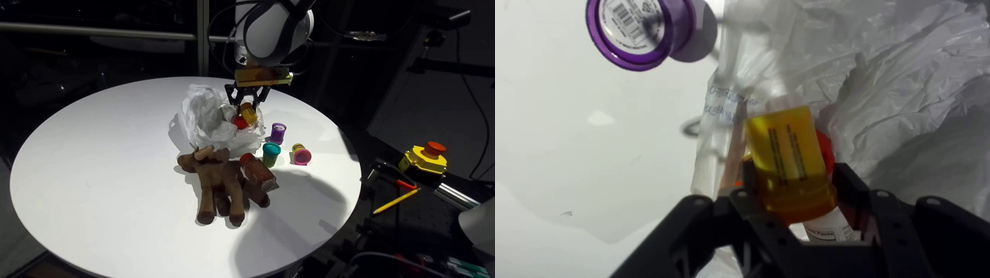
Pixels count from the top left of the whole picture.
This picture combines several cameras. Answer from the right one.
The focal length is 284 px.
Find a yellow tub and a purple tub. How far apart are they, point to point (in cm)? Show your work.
Yellow tub: pixel (791, 154), depth ≈ 15.0 cm
Purple tub: pixel (629, 26), depth ≈ 14.9 cm
Offset in the image plane ≈ 10.8 cm
Depth offset = 15.0 − 14.9 = 0.1 cm
Straight-line distance = √(offset in the image plane² + depth offset²) = √(10.8² + 0.1²) = 10.8 cm
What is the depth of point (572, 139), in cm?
25.8
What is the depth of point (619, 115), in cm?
24.2
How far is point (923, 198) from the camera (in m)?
0.121
